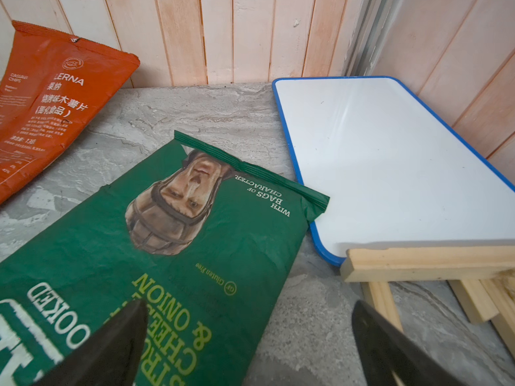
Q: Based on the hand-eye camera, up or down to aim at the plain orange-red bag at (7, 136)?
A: up
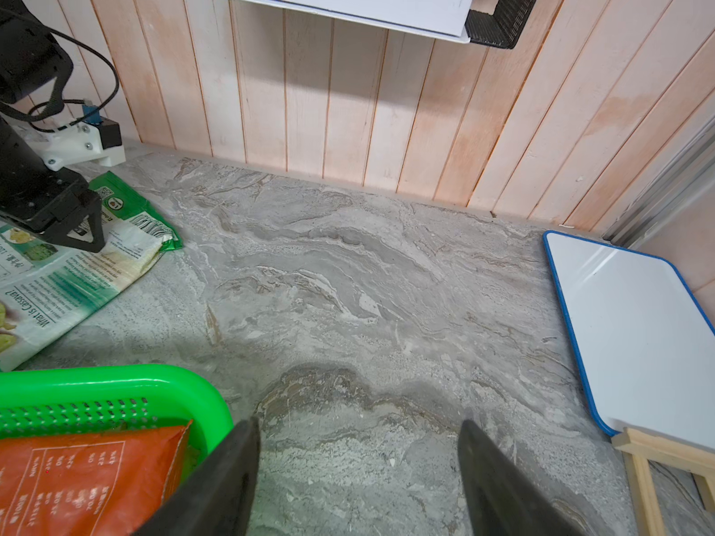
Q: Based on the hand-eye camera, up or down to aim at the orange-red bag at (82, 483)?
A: down
